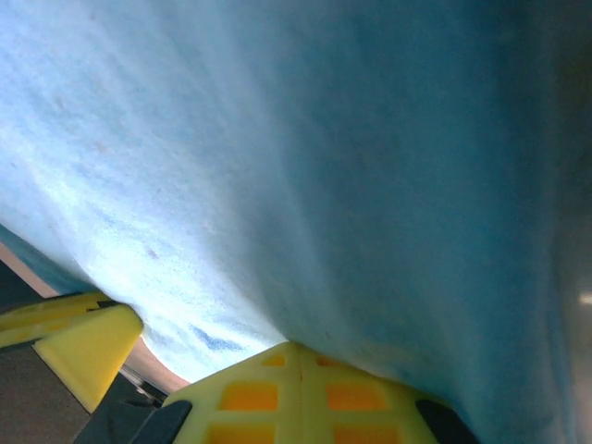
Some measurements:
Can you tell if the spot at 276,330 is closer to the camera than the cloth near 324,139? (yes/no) no
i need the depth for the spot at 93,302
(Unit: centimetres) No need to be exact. 17cm
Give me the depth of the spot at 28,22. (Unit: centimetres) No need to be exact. 7cm
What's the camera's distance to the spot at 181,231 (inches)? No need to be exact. 4in
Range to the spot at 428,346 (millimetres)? 67mm
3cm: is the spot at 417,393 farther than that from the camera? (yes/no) yes
